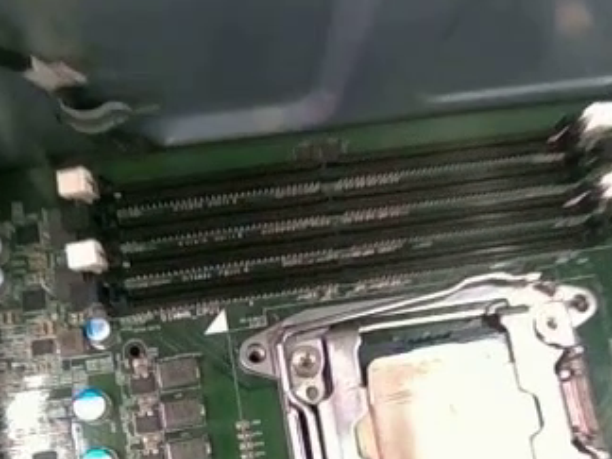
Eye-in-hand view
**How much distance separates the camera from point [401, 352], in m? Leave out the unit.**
0.201

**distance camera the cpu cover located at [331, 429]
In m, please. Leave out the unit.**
0.193

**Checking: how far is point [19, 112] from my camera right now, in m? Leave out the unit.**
0.187

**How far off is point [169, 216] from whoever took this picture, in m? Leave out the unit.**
0.209

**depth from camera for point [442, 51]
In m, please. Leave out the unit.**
0.200

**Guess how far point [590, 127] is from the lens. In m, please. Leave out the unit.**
0.217

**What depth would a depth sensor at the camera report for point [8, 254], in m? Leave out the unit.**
0.201

